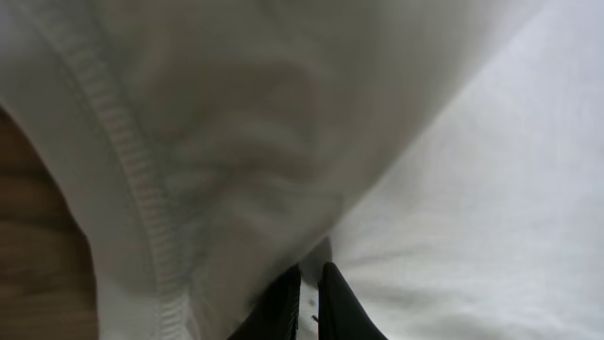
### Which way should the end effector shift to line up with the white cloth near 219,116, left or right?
left

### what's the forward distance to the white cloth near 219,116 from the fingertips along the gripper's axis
about 0.01 m

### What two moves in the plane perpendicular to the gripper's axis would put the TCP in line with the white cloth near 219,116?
left: 0.02 m; up: 0.05 m

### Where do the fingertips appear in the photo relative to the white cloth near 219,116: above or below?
below

